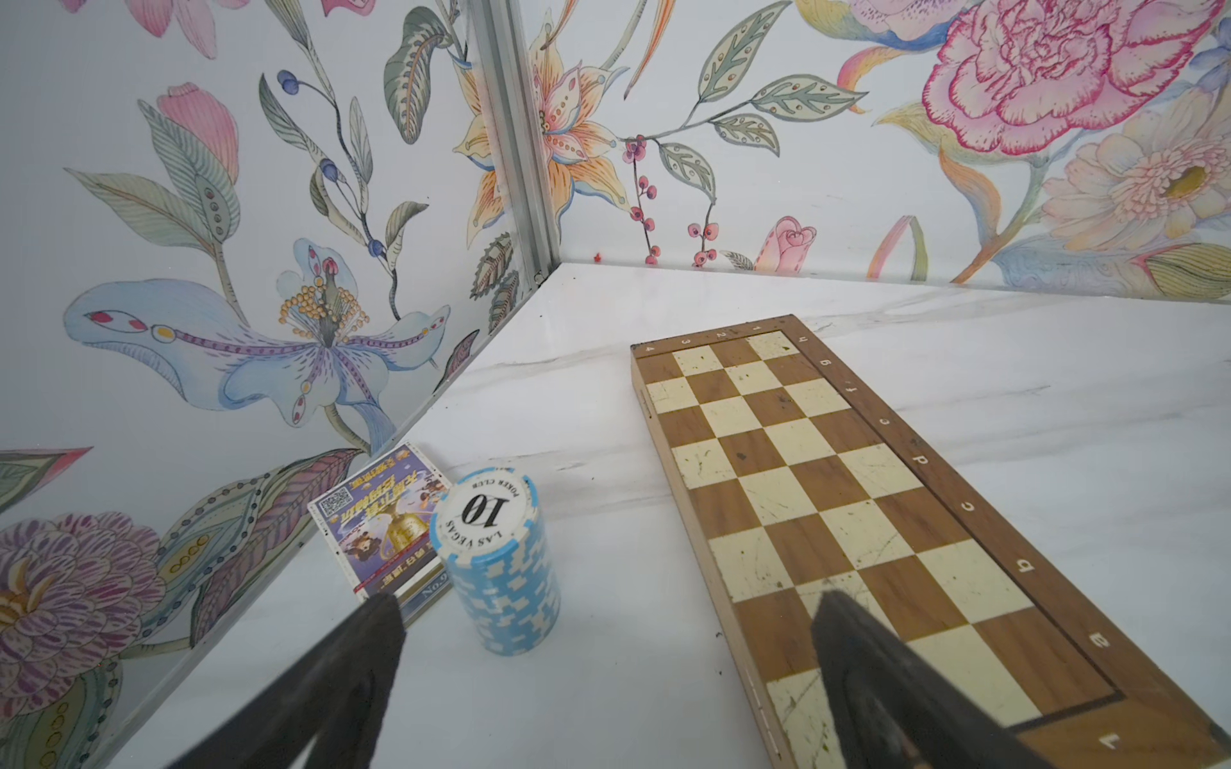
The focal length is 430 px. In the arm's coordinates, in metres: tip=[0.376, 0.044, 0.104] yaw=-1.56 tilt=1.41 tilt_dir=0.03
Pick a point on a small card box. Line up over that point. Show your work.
Small card box: pixel (380, 525)
Going straight down, the gripper lands at: (634, 759)
Error right in the picture: about -0.121 m
Error up in the picture: about 0.085 m
Picture right, in the arm's axes = (cos(yaw), sin(yaw)) = (cos(-1.56), sin(-1.56)) = (0.011, -1.000)
Picture up, in the arm's axes = (-sin(yaw), cos(yaw)) = (1.000, 0.011)
Move = error right * picture right + error up * picture up = -0.121 * (0.011, -1.000) + 0.085 * (1.000, 0.011) = (0.084, 0.122) m
Target = tip + move = (0.376, 0.044) + (0.084, 0.122) = (0.460, 0.166) m
Distance to move = sqrt(0.084^2 + 0.122^2) = 0.148 m
Lined up before moving (within 0.02 m)? 0.148 >= 0.02, so no
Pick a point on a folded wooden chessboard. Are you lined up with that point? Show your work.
Folded wooden chessboard: pixel (833, 498)
Going straight down, the gripper lands at: (634, 759)
Error right in the picture: about 0.092 m
Error up in the picture: about 0.076 m
Picture right, in the arm's axes = (cos(yaw), sin(yaw)) = (cos(-1.56), sin(-1.56)) = (0.011, -1.000)
Picture up, in the arm's axes = (-sin(yaw), cos(yaw)) = (1.000, 0.011)
Move = error right * picture right + error up * picture up = 0.092 * (0.011, -1.000) + 0.076 * (1.000, 0.011) = (0.077, -0.091) m
Target = tip + move = (0.376, 0.044) + (0.077, -0.091) = (0.453, -0.047) m
Distance to move = sqrt(0.077^2 + (-0.091)^2) = 0.119 m
Lined up (within 0.02 m)? 0.119 >= 0.02, so no
